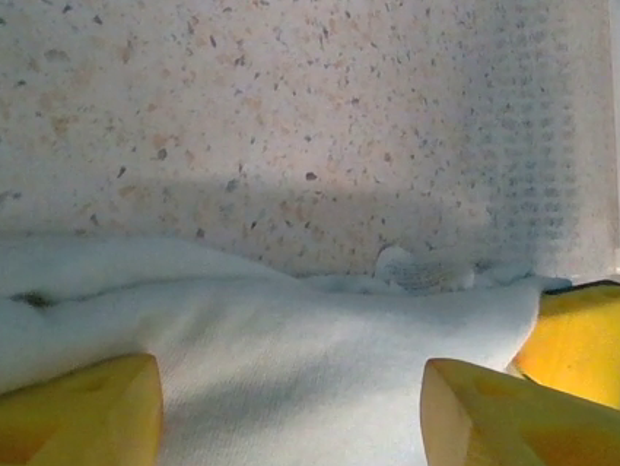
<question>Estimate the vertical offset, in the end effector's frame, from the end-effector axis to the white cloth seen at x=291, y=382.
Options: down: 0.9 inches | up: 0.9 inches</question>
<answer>down: 0.9 inches</answer>
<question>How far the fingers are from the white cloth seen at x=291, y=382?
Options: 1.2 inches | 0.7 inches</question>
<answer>1.2 inches</answer>
